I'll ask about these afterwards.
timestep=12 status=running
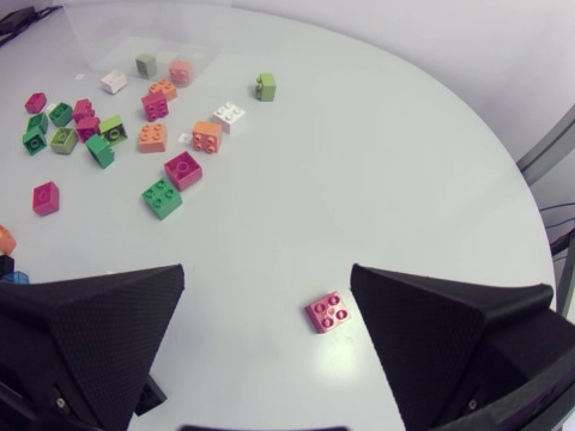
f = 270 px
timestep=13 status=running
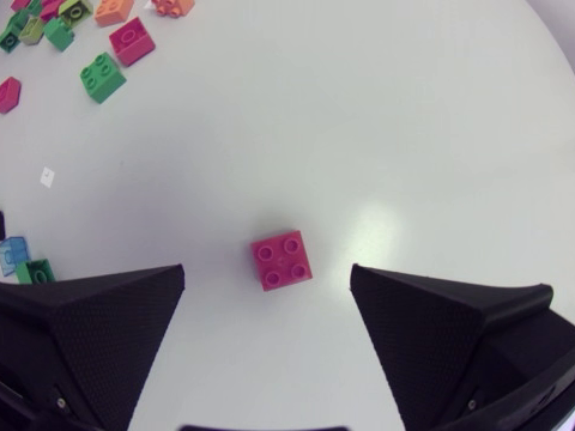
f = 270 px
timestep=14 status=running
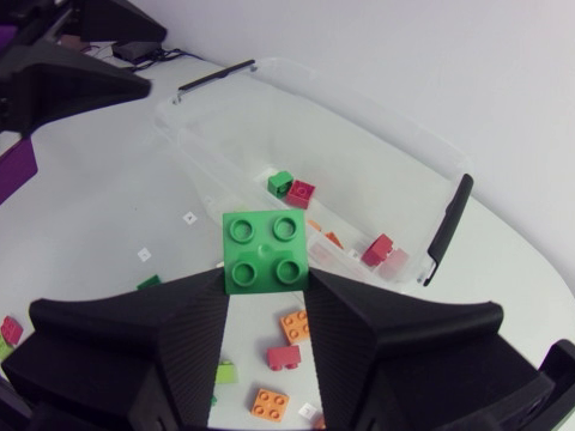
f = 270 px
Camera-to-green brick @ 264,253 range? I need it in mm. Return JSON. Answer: {"result_mm": 97}
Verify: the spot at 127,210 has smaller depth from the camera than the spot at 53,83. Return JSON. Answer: {"result": false}
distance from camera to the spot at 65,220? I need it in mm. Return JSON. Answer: {"result_mm": 344}
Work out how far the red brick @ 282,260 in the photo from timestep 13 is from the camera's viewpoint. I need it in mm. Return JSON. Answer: {"result_mm": 165}
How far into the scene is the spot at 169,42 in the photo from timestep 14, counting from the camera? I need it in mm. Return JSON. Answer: {"result_mm": 765}
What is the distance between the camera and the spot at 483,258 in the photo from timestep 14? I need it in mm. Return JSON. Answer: {"result_mm": 361}
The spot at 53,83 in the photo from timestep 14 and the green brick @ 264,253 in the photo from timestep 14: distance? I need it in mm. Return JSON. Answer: {"result_mm": 136}
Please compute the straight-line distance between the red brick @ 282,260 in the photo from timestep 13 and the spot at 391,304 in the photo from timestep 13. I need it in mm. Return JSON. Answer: {"result_mm": 94}
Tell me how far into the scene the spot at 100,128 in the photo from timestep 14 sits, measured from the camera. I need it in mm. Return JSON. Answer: {"result_mm": 490}
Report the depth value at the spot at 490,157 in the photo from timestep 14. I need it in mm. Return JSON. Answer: {"result_mm": 386}
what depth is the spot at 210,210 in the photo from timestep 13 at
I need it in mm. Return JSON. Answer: {"result_mm": 181}
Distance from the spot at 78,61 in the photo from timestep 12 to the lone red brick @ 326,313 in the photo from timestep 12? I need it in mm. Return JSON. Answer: {"result_mm": 620}
